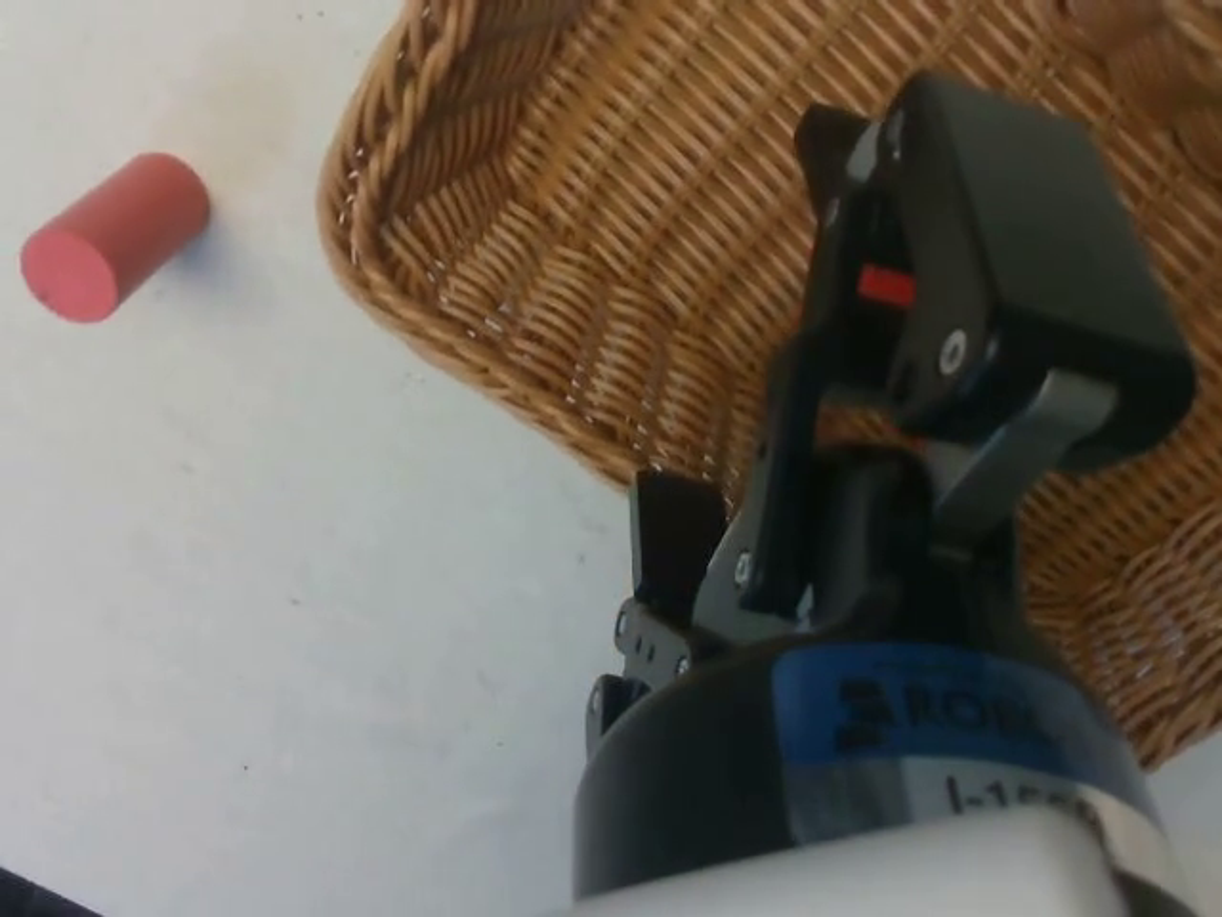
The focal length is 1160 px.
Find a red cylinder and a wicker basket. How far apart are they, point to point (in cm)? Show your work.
Red cylinder: pixel (117, 237), depth ≈ 32.5 cm
Wicker basket: pixel (575, 249), depth ≈ 34.4 cm
Difference in the image plane ≈ 12.6 cm
Depth difference = 34.4 - 32.5 = 1.9 cm
Distance = √(difference in the image plane² + depth difference²) = √(12.6² + 1.9²) = 12.7 cm
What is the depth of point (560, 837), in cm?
52.9
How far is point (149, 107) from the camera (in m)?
0.356
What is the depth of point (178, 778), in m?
0.549
